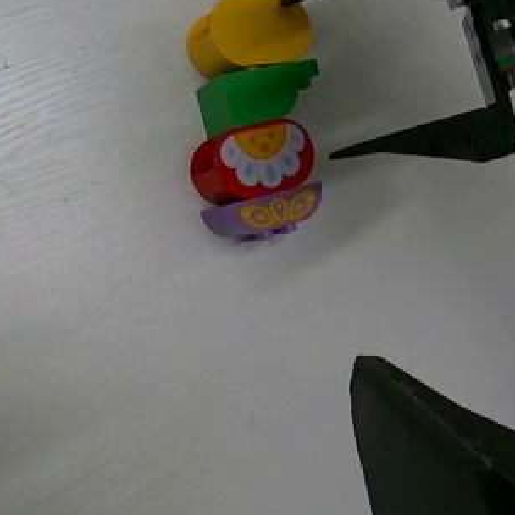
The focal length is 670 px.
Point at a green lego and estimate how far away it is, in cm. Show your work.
Location: (258, 94)
Edges: (200, 111), (310, 79)
Size in pixels = √((310 - 200)² + (111 - 79)²) = 115 px
Physical size ≈ 6.5 cm
Depth = focal length × physical size / size in pixels = 670 × 6.5 / 115 = 37.9 cm
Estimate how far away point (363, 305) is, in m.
0.43
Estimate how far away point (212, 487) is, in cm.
38.8
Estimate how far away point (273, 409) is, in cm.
40.3
